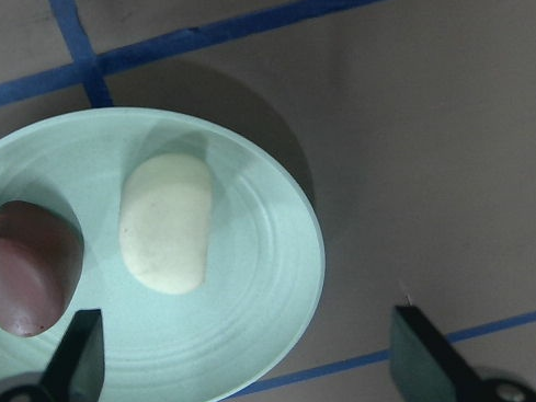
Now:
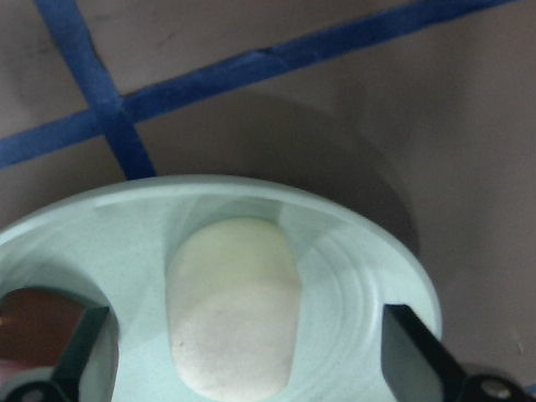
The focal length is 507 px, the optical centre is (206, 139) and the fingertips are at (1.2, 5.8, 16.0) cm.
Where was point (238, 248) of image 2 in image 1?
[171, 166]
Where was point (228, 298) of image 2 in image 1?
[159, 194]
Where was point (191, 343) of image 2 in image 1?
[132, 229]
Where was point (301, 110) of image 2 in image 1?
[220, 74]
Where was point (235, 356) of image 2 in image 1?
[163, 242]
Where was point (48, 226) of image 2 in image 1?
[38, 148]
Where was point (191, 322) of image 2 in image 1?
[132, 212]
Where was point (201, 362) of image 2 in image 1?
[139, 246]
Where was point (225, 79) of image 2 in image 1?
[167, 48]
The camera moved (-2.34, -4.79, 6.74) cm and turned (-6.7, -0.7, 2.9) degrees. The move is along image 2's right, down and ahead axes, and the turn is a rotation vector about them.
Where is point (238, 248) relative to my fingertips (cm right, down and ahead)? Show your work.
Same point in image 1: (171, 166)
Lens distortion: small
Without the rotation = (171, 166) rotated by (6.7, 0.7, -2.9) degrees = (177, 108)
Disparity in y = 108 - 248 = -140 px
Pixels from centre = 108 - 139 = -31 px
Depth = (focal length * move down - pixels from centre * move ahead) / disparity = (507 * (-4.79) - (-31) * 6.74) / (-140) = (-2428.53 - (-208.94)) / (-140) = -2219.59 / (-140) = 15.9 cm
Right of the camera = (x - centre x) * depth / focal length = (238 - 206) * 15.9 / 507 = 1.0 cm
Down from the camera = (y - centre y) * depth / focal length = (248 - 139) * 15.9 / 507 = 3.4 cm
Offset = (right, down, depth) - fingertips = (1.0, 3.4, 15.9) - (1.2, 5.8, 16.0) = (-0.2, -2.4, -0.1) cm
Would the fingertips close on that exact spot? no
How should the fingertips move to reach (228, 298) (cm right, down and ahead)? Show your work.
Same point in image 1: (159, 194)
Lens distortion: small
Without the rotation = (159, 194) rotated by (6.7, 0.7, -2.9) degrees = (167, 137)
Disparity in y = 137 - 298 = -161 px
Pixels from centre = 137 - 139 = -2 px
Depth = (focal length * move down - pixels from centre * move ahead) / disparity = (507 * (-4.79) - (-2) * 6.74) / (-161) = (-2428.53 - (-13.48)) / (-161) = -2415.05 / (-161) = 15.0 cm
Right of the camera = (x - centre x) * depth / focal length = (228 - 206) * 15.0 / 507 = 0.7 cm
Down from the camera = (y - centre y) * depth / focal length = (298 - 139) * 15.0 / 507 = 4.7 cm
Offset = (right, down, depth) - fingertips = (0.7, 4.7, 15.0) - (1.2, 5.8, 16.0) = (-0.5, -1.1, -1.0) cm
Would the fingertips close on that exact spot? maybe
